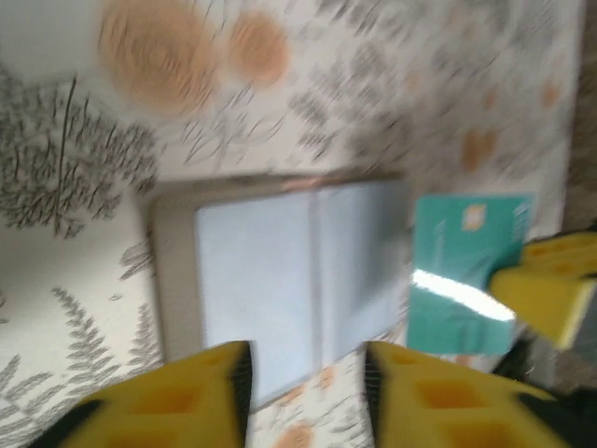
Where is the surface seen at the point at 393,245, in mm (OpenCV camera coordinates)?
(58, 14, 232)

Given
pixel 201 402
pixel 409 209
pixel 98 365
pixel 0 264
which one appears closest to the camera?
pixel 201 402

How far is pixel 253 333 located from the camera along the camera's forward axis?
0.510ft

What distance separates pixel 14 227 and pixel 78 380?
0.176ft

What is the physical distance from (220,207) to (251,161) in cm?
2.6

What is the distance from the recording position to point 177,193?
0.13 metres

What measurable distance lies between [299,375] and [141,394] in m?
0.12

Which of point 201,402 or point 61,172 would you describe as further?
point 61,172

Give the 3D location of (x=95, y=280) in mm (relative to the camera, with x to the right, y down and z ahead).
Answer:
(-67, 18, 118)

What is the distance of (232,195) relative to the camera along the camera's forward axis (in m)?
0.15

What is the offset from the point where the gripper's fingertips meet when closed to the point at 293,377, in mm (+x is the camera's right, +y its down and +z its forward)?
(-6, 40, 83)

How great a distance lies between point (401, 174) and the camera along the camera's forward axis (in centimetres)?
23.4

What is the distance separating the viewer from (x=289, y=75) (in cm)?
16.1

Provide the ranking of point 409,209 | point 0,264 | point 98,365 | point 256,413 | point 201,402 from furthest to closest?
point 409,209 > point 256,413 > point 98,365 > point 0,264 > point 201,402

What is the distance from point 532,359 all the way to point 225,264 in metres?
0.58

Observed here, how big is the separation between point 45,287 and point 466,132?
0.30 meters

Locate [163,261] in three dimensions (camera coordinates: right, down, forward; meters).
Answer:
(-0.049, 0.013, 0.128)

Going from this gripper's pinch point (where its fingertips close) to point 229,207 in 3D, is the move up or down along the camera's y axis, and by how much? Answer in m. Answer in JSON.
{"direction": "up", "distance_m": 0.041}

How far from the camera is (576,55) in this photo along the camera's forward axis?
50.1cm

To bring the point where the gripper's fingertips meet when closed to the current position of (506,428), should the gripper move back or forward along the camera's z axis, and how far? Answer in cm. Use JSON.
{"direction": "back", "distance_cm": 3.7}

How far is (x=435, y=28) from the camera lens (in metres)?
0.24

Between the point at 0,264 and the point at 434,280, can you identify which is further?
the point at 434,280

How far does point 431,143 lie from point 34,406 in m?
0.25

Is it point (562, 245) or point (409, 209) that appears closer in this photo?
point (562, 245)

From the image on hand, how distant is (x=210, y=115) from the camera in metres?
0.14

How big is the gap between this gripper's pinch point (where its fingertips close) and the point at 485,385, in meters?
0.04

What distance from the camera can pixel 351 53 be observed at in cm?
18.7
